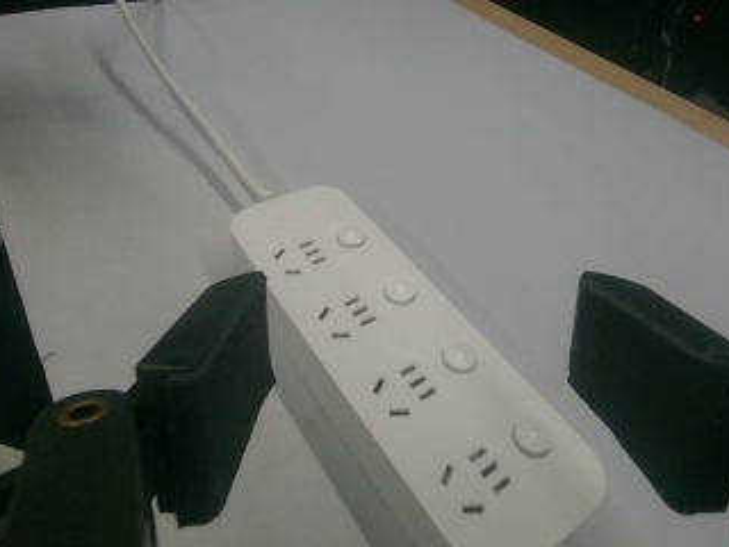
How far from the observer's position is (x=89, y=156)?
1.078 feet

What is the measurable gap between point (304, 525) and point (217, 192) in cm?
20.7

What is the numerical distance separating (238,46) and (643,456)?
48.0 centimetres

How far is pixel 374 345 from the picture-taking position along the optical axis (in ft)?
0.686

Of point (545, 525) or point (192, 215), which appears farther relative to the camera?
point (192, 215)

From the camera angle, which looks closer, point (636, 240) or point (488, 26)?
point (636, 240)

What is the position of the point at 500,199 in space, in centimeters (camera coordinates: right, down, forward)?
(9.3, -5.1, 34.0)

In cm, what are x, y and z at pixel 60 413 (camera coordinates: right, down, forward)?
(-4.0, 1.8, 6.5)

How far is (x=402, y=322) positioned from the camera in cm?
21.8

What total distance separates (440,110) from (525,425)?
29.8cm

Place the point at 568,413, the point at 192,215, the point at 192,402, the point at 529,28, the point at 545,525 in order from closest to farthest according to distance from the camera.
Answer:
the point at 192,402, the point at 545,525, the point at 568,413, the point at 192,215, the point at 529,28

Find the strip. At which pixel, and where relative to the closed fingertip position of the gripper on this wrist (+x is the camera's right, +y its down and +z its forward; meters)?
(411, 368), offset (0.010, 0.032, 0.091)

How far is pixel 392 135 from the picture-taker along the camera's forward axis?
1.252 feet

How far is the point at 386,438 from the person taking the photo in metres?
0.182

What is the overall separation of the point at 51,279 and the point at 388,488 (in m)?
0.202

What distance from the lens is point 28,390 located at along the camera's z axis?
235mm

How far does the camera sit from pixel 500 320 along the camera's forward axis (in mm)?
266

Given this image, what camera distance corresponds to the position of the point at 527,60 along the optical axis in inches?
19.72
